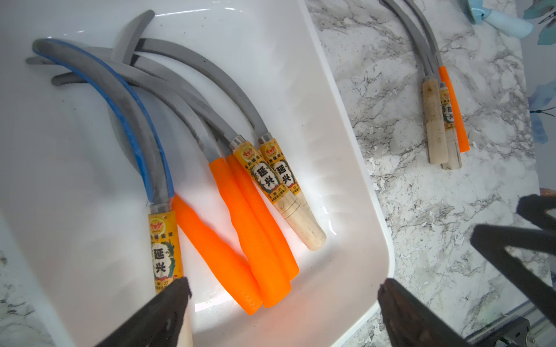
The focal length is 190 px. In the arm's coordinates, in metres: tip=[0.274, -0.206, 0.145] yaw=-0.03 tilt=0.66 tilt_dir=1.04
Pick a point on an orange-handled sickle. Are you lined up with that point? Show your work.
Orange-handled sickle: pixel (230, 269)
Where the gripper would land, going straight down: (243, 241)
Offset right in the picture ≈ -0.011 m
Offset up in the picture ≈ -0.024 m
Picture right, in the arm's axes = (cos(yaw), sin(yaw)) = (cos(-0.03), sin(-0.03)) = (1.000, -0.030)
Picture up, in the arm's axes = (-sin(yaw), cos(yaw)) = (0.030, 1.000)
Move = offset right · picture right + offset up · picture up = -0.011 · (1.000, -0.030) + (-0.024) · (0.030, 1.000) = (-0.012, -0.024) m
New position = tip + move = (0.274, -0.206) + (-0.012, -0.024) = (0.262, -0.230) m
Distance to move = √((-0.012)² + (-0.024)²) = 0.027 m
Lined up (within 0.02 m)? 0.027 ≥ 0.02, so no
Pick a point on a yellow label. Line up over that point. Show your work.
Yellow label: pixel (165, 251)
Where the gripper would land, going straight down: (243, 241)
Offset right in the picture ≈ -0.068 m
Offset up in the picture ≈ -0.003 m
Picture right, in the arm's axes = (cos(yaw), sin(yaw)) = (cos(-0.03), sin(-0.03)) = (1.000, -0.030)
Picture up, in the arm's axes = (-sin(yaw), cos(yaw)) = (0.030, 1.000)
Move = offset right · picture right + offset up · picture up = -0.068 · (1.000, -0.030) + (-0.003) · (0.030, 1.000) = (-0.068, -0.001) m
New position = tip + move = (0.274, -0.206) + (-0.068, -0.001) = (0.206, -0.207) m
Distance to move = √((-0.068)² + (-0.001)²) = 0.068 m
Lined up to begin with (within 0.02 m)? 0.068 ≥ 0.02, so no
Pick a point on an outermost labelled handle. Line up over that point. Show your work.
Outermost labelled handle: pixel (444, 77)
Where the gripper would land, going straight down: (243, 241)
Offset right in the picture ≈ 0.342 m
Offset up in the picture ≈ 0.231 m
Picture right, in the arm's axes = (cos(yaw), sin(yaw)) = (cos(-0.03), sin(-0.03)) = (1.000, -0.030)
Picture up, in the arm's axes = (-sin(yaw), cos(yaw)) = (0.030, 1.000)
Move = offset right · picture right + offset up · picture up = 0.342 · (1.000, -0.030) + 0.231 · (0.030, 1.000) = (0.349, 0.221) m
New position = tip + move = (0.274, -0.206) + (0.349, 0.221) = (0.623, 0.015) m
Distance to move = √(0.349² + 0.221²) = 0.413 m
Lined up to begin with (within 0.02 m)? 0.413 ≥ 0.02, so no
